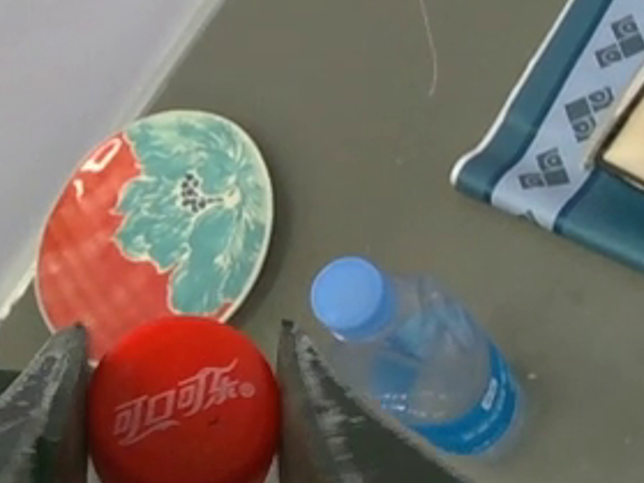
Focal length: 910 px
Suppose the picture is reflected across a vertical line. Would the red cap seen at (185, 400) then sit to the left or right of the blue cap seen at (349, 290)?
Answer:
right
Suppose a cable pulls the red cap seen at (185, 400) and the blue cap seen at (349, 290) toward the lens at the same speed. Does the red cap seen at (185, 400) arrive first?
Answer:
yes
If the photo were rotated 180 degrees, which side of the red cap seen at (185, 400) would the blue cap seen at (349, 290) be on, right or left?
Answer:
left
